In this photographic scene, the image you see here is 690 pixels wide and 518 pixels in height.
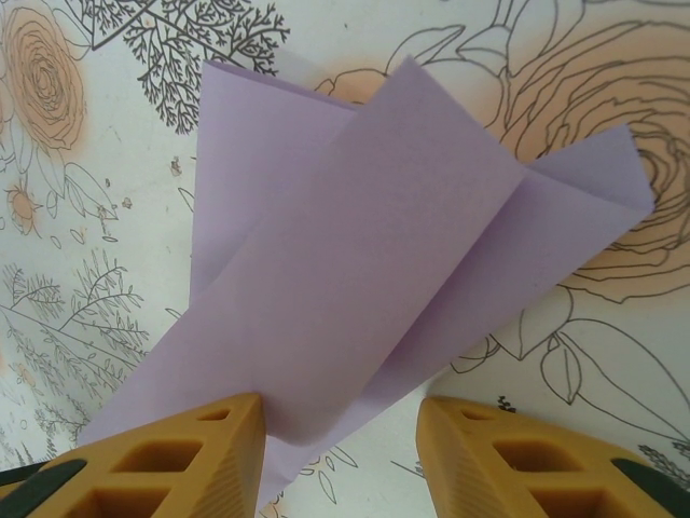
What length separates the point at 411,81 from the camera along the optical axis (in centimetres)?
6.1

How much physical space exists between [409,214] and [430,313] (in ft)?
0.065

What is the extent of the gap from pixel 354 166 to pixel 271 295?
0.103 feet

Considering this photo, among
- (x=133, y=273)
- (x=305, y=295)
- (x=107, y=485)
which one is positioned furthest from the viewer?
(x=133, y=273)

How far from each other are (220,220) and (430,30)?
61mm

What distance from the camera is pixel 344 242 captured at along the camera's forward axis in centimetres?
7.4

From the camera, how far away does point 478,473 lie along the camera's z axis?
6.4cm

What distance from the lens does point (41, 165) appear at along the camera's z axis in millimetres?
139

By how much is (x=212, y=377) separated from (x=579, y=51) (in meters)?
0.094

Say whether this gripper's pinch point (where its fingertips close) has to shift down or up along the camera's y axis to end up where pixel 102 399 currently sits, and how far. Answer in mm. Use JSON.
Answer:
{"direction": "down", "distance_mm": 24}

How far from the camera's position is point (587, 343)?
7.0 centimetres

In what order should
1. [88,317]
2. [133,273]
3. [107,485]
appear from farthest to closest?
[88,317] > [133,273] > [107,485]

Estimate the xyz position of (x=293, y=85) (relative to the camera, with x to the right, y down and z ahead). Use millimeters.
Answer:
(-10, -33, 82)

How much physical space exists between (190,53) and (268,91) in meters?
0.025

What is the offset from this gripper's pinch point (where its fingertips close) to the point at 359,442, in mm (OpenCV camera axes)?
(3, 11, 11)

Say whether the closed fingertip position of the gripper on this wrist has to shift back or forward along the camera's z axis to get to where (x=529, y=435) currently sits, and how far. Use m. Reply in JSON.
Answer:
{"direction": "back", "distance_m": 0.022}

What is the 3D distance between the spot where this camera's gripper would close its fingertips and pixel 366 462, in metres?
0.021

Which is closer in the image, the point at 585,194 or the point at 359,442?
the point at 585,194

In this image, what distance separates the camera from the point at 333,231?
0.074 m

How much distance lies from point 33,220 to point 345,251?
0.457ft

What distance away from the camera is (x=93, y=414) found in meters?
0.183

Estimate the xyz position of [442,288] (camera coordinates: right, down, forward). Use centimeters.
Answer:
(1.7, 0.5, 7.4)

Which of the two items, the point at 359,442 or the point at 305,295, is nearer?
the point at 305,295

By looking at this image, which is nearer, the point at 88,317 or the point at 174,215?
the point at 174,215

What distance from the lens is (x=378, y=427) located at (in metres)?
0.099

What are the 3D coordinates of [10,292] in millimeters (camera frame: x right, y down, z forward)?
(-149, 15, 186)

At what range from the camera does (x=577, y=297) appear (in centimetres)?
6.8
